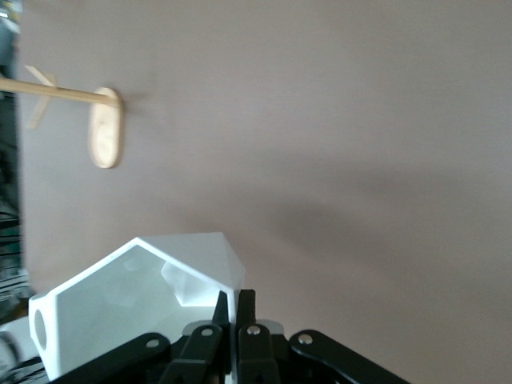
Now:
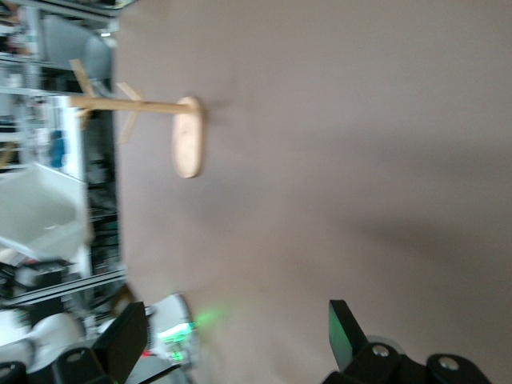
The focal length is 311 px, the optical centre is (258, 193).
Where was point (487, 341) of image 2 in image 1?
[350, 281]
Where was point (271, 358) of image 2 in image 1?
hidden
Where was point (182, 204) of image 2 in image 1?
[97, 196]
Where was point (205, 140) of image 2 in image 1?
[123, 131]
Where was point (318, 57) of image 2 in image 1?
[228, 58]
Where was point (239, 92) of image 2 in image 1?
[158, 85]
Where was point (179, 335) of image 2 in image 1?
hidden
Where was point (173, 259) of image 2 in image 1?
[87, 255]
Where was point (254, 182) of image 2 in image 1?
[171, 169]
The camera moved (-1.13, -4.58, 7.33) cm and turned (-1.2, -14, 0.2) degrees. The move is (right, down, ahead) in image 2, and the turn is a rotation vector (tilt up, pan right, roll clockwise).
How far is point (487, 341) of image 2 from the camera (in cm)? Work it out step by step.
In image 1: (350, 281)
Lens distortion: small
Without the rotation = (350, 281) rotated by (1.2, 14, -0.2) degrees = (440, 283)
Parallax in y = 283 − 341 = -58 px
Pixels from centre = 283 − 193 = 90 px
Depth = (focal length × move down − pixels from centre × move ahead) / parallax = (311 × (-4.58) − 90 × 7.33) / (-58) = (-1424.38 − 659.7) / (-58) = -2084.08 / (-58) = 35.9 cm
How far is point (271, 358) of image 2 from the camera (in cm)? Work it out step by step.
In image 1: hidden, so can't triangulate
Depth by eye ≈ 70.3 cm
